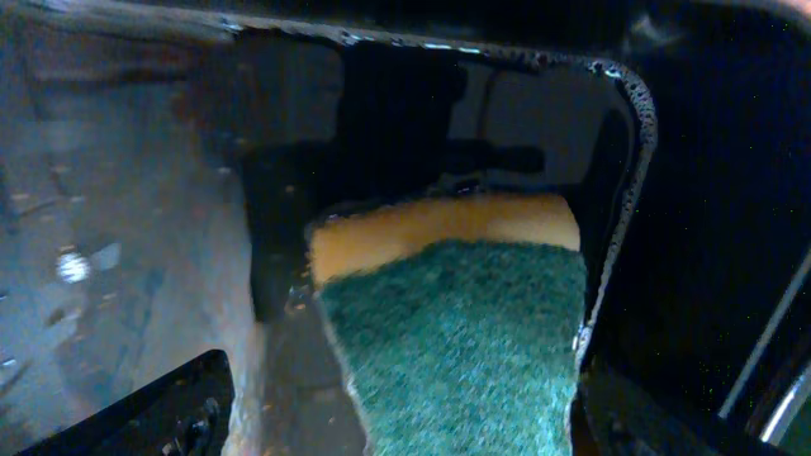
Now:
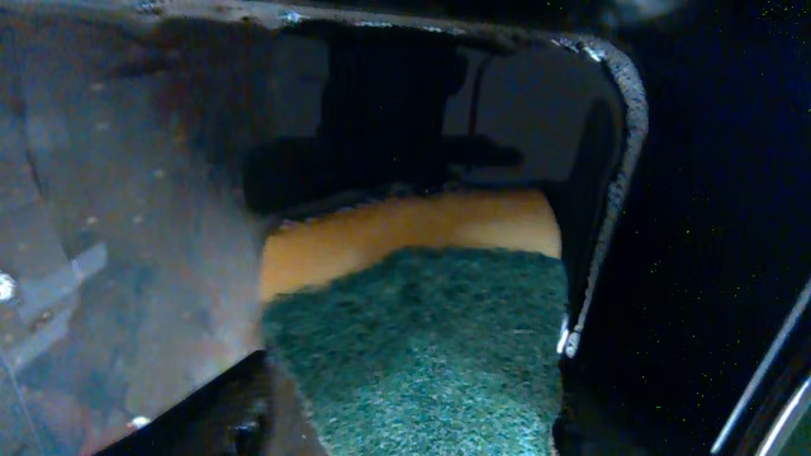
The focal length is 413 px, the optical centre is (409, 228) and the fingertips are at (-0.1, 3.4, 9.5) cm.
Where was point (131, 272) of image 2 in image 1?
[140, 274]
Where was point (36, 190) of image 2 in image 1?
[55, 191]
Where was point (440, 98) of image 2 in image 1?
[447, 107]
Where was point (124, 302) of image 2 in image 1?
[132, 303]
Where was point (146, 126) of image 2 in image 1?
[160, 130]
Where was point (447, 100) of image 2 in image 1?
[453, 109]
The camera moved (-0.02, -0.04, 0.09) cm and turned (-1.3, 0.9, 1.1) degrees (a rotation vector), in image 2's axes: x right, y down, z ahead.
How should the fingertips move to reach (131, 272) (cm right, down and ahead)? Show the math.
Match in image 1: (140, 274)
Lens distortion: small
Corrected for the turn = (140, 274) rotated by (1.3, -0.9, -1.1) degrees = (132, 270)
Shift in y = 270 - 272 = -2 px, too small to triangulate
Depth: about 9.2 cm
Right of the camera = (x - centre x) * depth / focal length = (131 - 409) * 9.2 / 413 = -6.2 cm
Down from the camera = (y - centre y) * depth / focal length = (272 - 228) * 9.2 / 413 = 1.0 cm
Offset = (right, down, depth) - fingertips = (-6.2, 1.0, 9.2) - (-0.1, 3.4, 9.5) = (-6.1, -2.4, -0.3) cm
Would closing now pinch that exact spot? no
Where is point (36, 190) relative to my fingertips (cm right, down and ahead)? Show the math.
Match in image 1: (55, 191)
Lens distortion: small
Corrected for the turn = (55, 191) rotated by (1.3, -0.9, -1.1) degrees = (42, 188)
Shift in x = 42 - 36 = 6 px, too small to triangulate
Depth: about 8.3 cm
Right of the camera = (x - centre x) * depth / focal length = (36 - 409) * 8.3 / 413 = -7.5 cm
Down from the camera = (y - centre y) * depth / focal length = (190 - 228) * 8.3 / 413 = -0.8 cm
Offset = (right, down, depth) - fingertips = (-7.5, -0.8, 8.3) - (-0.1, 3.4, 9.5) = (-7.4, -4.2, -1.2) cm
Would closing now pinch that exact spot? no
